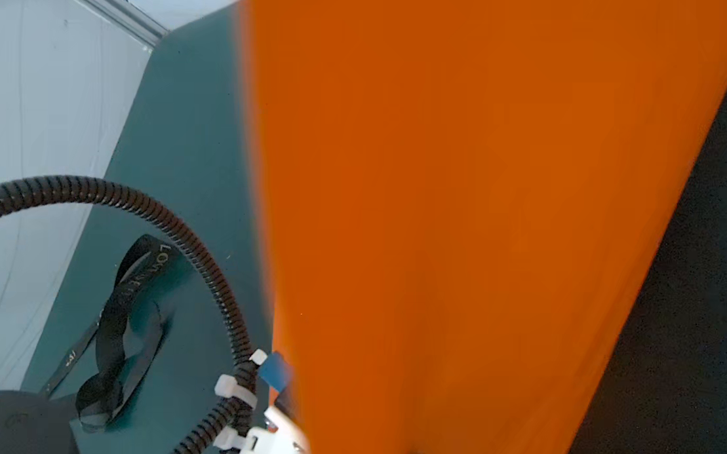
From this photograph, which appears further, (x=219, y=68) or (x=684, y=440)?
(x=219, y=68)

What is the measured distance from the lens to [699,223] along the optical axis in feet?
0.643

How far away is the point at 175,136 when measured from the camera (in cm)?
58.0

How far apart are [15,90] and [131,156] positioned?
16.5cm

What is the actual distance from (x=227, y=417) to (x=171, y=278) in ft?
0.973

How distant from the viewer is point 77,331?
0.558 m

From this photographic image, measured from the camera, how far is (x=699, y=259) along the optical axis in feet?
0.628

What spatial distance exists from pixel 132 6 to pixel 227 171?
1.364 ft

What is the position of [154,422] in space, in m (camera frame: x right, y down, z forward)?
(-0.183, 0.162, 0.402)

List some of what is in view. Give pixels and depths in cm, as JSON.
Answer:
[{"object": "black ribbon", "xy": [113, 344], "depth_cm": 47.3}]

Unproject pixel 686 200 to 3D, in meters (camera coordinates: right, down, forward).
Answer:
(0.157, -0.012, 0.202)

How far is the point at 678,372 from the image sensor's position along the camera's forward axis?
183mm

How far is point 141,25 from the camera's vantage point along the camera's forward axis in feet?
2.379

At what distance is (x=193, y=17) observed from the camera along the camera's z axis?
69.3cm

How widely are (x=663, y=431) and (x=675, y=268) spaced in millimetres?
69

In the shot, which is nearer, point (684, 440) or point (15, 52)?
point (684, 440)

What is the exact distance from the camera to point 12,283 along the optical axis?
24.96 inches
